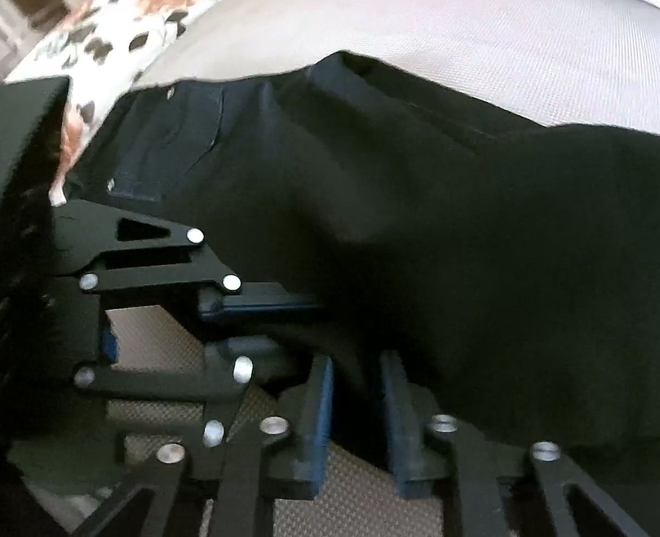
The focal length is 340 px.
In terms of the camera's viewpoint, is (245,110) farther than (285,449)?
Yes

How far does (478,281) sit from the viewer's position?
0.428 feet

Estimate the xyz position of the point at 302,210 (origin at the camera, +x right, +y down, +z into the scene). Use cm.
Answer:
(-1.5, -3.2, 18.7)

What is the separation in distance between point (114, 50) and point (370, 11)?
1.765 feet

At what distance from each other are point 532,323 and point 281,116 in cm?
21.2

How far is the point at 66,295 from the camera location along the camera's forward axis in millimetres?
98

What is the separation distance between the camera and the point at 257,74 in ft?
1.01

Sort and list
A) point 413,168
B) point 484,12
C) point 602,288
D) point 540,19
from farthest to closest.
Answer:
point 484,12 > point 540,19 > point 413,168 > point 602,288

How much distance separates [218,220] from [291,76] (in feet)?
0.46

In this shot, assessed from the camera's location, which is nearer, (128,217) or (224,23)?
(128,217)

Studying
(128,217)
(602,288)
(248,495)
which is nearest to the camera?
(248,495)

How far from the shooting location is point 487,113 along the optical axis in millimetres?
184

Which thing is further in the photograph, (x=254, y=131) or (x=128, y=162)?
(x=128, y=162)

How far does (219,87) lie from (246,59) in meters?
0.10

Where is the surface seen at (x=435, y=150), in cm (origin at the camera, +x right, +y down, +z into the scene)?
(5.8, -6.6, 17.5)

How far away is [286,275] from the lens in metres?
0.18

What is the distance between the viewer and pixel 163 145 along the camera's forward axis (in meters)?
0.28

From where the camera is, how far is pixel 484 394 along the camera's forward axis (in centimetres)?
12.5

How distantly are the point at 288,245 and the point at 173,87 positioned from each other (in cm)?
27.6

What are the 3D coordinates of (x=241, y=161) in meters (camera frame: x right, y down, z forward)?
(-0.064, -0.076, 0.230)

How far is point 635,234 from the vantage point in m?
0.11

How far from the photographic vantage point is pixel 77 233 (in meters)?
0.12

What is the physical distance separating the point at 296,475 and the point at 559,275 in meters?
0.12
